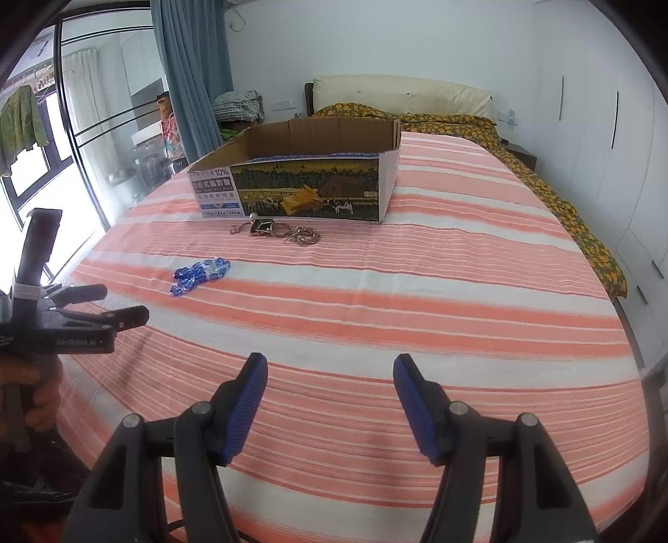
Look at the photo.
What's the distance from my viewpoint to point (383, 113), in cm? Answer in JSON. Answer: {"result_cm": 176.7}
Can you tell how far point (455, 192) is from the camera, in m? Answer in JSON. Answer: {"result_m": 0.339}
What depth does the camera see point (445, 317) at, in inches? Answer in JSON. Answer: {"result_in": 7.5}
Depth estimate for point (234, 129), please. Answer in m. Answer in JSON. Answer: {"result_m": 1.959}
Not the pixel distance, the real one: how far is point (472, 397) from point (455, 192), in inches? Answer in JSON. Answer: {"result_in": 12.2}
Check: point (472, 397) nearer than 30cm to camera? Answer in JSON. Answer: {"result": true}
